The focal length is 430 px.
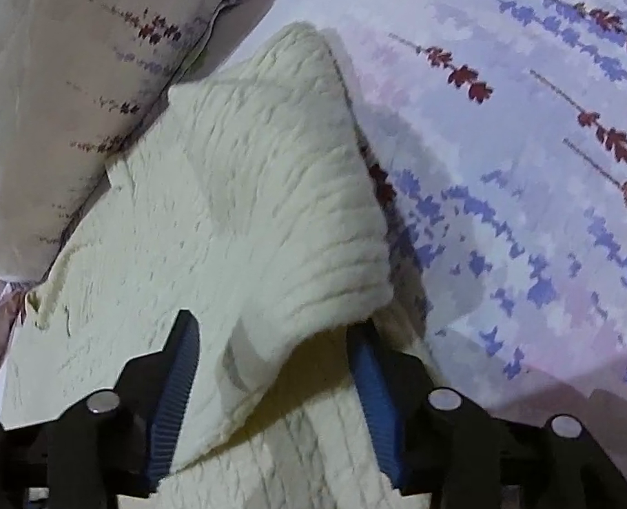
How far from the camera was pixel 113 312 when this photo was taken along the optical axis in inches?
9.30

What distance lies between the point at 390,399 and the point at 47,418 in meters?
0.311

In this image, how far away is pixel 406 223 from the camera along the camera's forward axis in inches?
5.37

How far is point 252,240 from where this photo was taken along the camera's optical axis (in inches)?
6.06

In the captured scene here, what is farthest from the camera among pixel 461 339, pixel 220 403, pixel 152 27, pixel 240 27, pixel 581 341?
pixel 240 27

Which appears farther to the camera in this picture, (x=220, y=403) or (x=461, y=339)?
(x=220, y=403)

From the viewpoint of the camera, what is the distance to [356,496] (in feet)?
0.363

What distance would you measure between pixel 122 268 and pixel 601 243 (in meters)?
0.246

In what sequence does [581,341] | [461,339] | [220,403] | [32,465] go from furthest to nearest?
[220,403] → [461,339] → [581,341] → [32,465]

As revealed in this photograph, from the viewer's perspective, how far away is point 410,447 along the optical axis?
0.239 feet

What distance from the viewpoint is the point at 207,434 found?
145 millimetres

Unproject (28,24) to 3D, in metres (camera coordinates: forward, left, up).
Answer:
(0.178, 0.165, 0.133)

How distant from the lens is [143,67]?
0.247m

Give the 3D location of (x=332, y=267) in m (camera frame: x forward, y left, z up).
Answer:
(0.117, -0.005, -0.004)

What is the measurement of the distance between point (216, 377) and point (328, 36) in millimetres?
164

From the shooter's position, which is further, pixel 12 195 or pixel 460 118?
pixel 12 195

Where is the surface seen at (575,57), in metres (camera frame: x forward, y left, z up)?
(0.108, -0.088, 0.061)

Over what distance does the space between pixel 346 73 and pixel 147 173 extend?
0.497ft

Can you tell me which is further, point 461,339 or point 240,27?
point 240,27

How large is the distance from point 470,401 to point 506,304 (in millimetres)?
39

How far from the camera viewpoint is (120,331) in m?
0.224

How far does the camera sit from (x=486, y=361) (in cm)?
10.7
